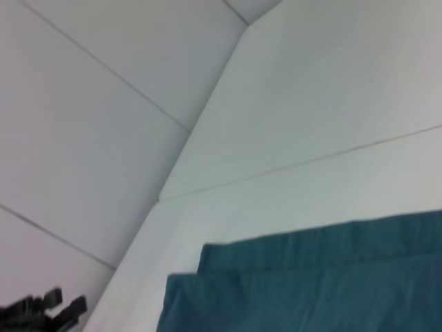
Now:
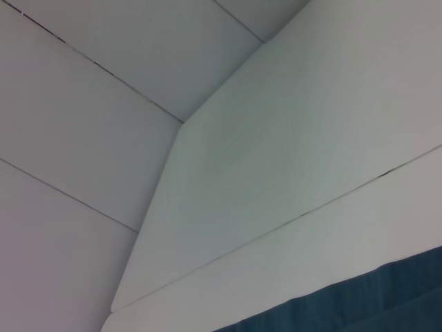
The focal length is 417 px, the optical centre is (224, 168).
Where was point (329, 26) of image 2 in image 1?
out of view
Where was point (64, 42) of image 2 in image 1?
out of view
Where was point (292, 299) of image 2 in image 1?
[353, 222]
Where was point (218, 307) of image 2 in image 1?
[271, 215]
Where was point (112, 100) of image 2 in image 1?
out of view
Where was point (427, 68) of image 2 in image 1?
out of view
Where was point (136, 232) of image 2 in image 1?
[188, 131]
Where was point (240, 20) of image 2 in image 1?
out of view
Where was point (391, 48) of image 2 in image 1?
out of view
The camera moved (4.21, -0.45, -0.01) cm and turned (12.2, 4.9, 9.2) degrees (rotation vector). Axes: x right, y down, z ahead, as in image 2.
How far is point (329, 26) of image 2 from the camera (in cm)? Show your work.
In image 1: out of view, so can't triangulate
Estimated depth ≈ 74.2 cm
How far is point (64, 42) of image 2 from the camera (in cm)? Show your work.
In image 1: out of view, so can't triangulate
Estimated depth ≈ 108.4 cm
